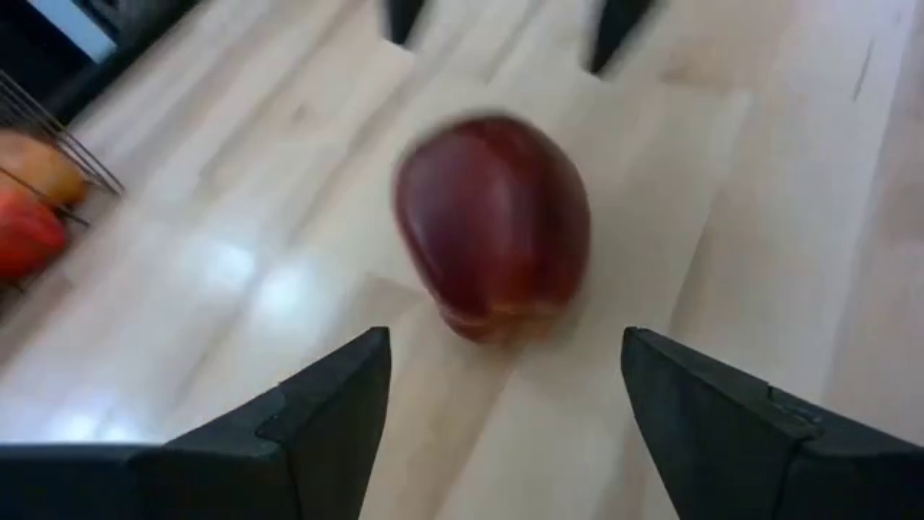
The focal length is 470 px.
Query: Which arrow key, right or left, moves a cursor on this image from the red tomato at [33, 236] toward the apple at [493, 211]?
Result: right
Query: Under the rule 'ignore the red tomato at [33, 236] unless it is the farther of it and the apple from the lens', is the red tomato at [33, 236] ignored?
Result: no
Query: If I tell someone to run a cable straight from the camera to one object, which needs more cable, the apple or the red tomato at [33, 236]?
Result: the red tomato
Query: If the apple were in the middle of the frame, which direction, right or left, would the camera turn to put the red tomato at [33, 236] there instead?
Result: left
